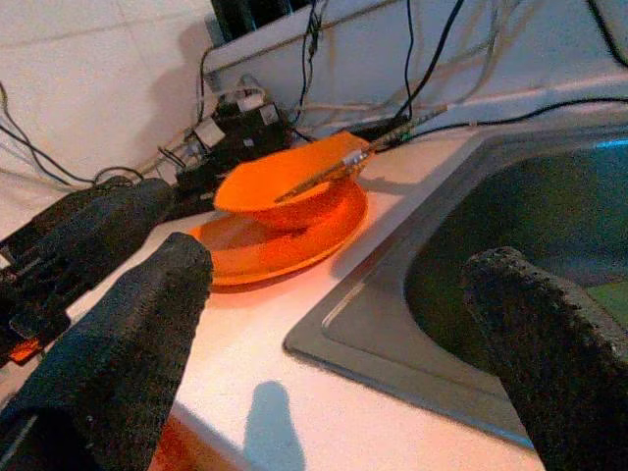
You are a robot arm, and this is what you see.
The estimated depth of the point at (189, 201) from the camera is 25 in.
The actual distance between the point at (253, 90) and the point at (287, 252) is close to 22 in.
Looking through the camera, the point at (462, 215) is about 16 in away.
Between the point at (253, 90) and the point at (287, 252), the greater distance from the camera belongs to the point at (253, 90).
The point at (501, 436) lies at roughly 7 in from the camera.
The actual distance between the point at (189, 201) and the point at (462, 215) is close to 17 in.
